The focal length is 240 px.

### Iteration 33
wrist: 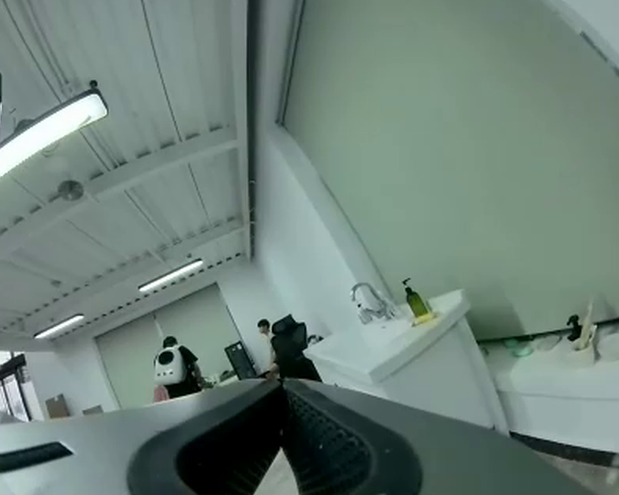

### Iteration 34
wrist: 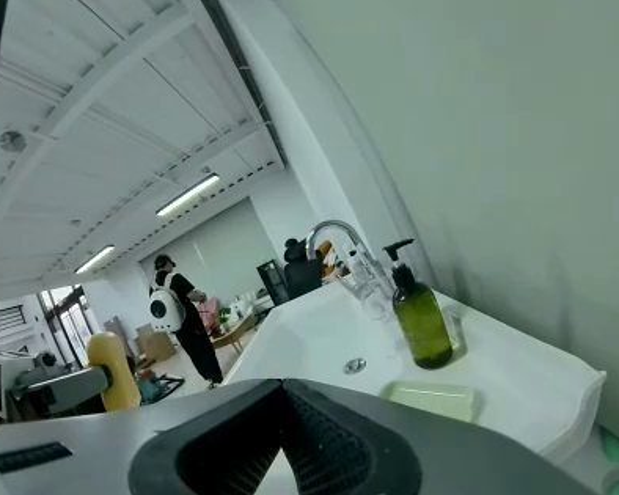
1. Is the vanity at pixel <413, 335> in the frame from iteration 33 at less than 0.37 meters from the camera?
No.
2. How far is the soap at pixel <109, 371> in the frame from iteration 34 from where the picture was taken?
0.16 meters.
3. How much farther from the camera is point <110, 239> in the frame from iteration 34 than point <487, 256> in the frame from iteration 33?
2.95 meters.
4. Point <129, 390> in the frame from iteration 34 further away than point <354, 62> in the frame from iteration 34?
No.
